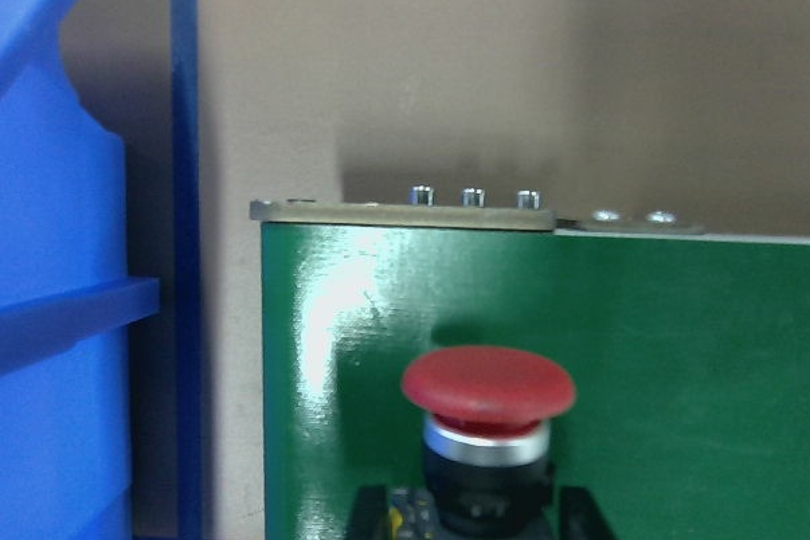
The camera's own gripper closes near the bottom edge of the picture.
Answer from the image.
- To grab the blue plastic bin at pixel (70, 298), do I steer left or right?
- Left
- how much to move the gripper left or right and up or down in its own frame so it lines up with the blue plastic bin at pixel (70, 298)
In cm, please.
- 11.9cm left / 5.4cm up
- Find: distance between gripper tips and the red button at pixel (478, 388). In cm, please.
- ~4.3cm
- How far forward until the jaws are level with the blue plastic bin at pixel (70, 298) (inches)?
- ~1.1in
